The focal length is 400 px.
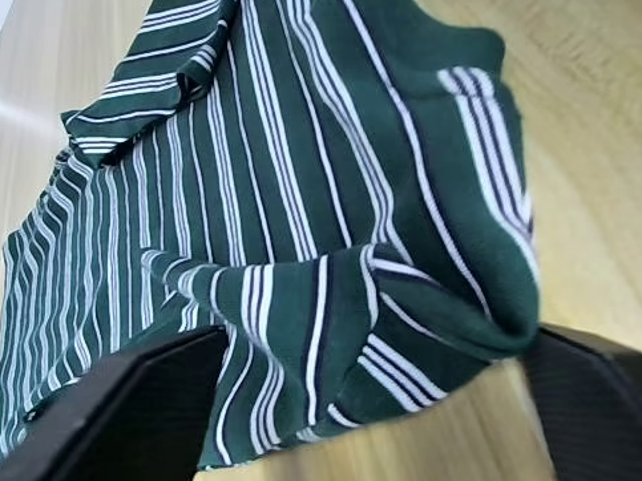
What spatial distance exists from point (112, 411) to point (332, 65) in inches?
5.44

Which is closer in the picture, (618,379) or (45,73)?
(618,379)

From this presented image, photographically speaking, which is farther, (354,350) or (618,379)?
(354,350)

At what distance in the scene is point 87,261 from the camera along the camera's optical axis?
0.288m

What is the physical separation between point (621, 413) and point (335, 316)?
79 millimetres

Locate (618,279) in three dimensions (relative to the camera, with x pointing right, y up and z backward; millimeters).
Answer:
(69, -9, -87)

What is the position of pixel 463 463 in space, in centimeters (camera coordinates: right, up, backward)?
(3.7, -5.9, -9.8)

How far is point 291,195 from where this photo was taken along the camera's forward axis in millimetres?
162

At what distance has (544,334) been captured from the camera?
0.084 metres

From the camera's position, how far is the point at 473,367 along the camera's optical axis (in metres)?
0.101

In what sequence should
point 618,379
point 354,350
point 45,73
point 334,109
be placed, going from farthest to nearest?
point 45,73 → point 334,109 → point 354,350 → point 618,379

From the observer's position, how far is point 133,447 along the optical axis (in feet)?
0.211

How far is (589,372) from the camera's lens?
0.062 metres

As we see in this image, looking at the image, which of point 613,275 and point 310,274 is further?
point 310,274

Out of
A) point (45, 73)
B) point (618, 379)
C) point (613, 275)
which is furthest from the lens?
point (45, 73)

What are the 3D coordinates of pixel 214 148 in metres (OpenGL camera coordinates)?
(-0.052, 0.045, -0.215)

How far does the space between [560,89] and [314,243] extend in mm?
88

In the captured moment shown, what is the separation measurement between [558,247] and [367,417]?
72 millimetres

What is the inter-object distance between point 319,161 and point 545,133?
0.078 metres

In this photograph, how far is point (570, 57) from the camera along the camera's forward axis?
0.110m

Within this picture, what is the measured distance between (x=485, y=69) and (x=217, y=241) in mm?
129

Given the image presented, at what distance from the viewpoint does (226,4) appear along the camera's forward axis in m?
0.230

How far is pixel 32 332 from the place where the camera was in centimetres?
31.7
